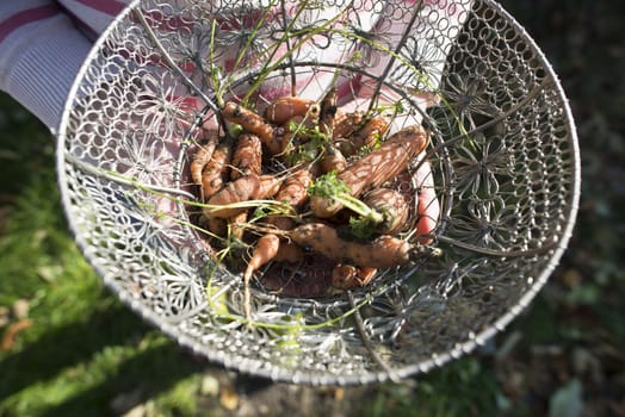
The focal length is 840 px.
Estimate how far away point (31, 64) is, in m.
0.516
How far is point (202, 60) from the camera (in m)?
0.543
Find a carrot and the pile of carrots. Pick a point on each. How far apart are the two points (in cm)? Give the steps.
Carrot: at (352, 247), depth ≈ 50.2 cm
Pile of carrots: at (309, 186), depth ≈ 52.3 cm
Offset in the image plane ≈ 4.5 cm
Depth offset = 52.3 − 50.2 = 2.1 cm
Distance = √(offset in the image plane² + depth offset²) = √(4.5² + 2.1²) = 5.0 cm
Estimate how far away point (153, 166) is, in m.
0.508
